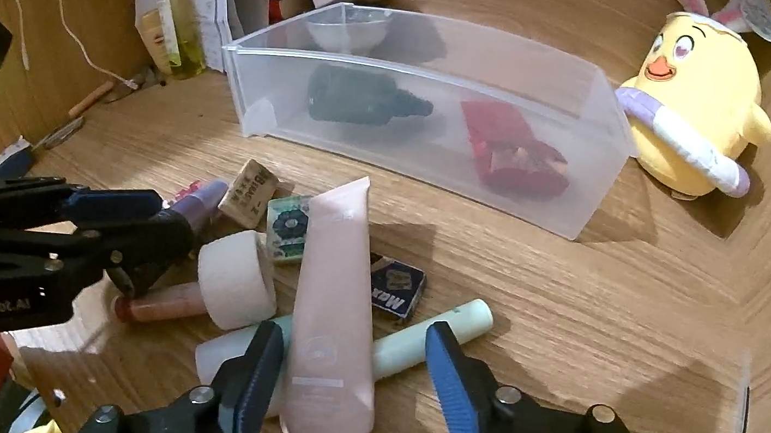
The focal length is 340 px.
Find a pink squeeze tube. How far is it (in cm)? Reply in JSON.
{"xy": [329, 378], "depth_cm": 11.0}
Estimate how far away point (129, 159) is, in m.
0.246
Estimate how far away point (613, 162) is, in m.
0.123
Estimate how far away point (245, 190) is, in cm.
18.1
